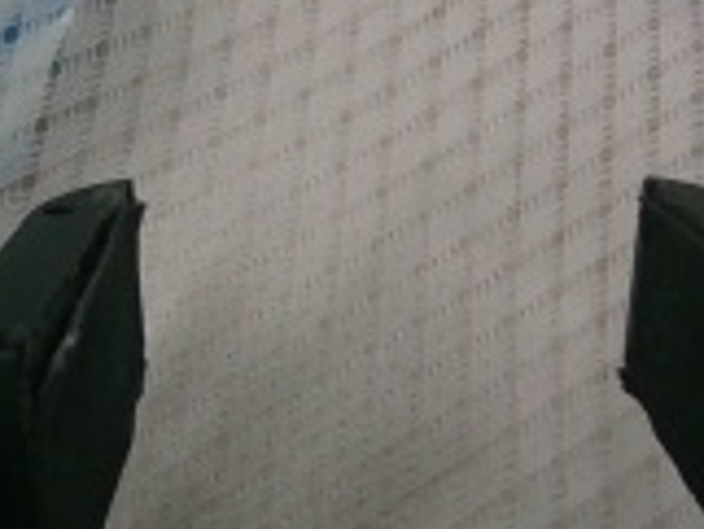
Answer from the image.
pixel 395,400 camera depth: 13.5 cm.
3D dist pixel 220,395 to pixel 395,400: 2.4 cm.
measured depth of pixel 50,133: 14.0 cm.
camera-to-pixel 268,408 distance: 13.2 cm.
